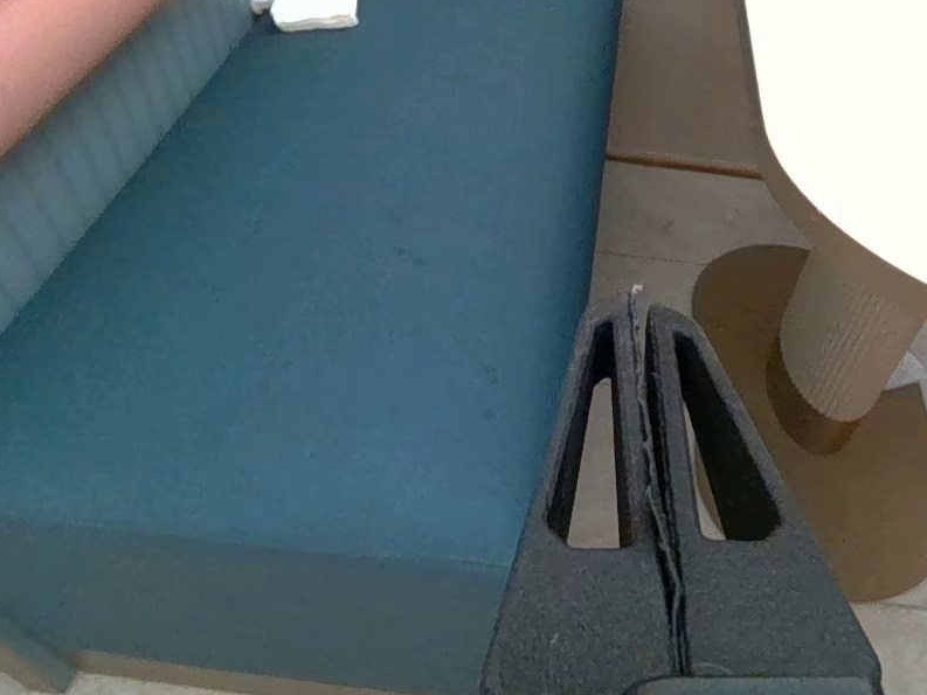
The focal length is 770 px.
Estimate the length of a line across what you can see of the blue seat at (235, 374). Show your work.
Actual size ≈ 82.9 cm
Edges: (160, 661), (325, 32)
Size in the image = √((325 − 160)² + (661 − 32)²) = 650 px
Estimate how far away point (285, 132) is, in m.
0.92
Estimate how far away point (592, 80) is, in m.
1.06
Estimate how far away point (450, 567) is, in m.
0.59
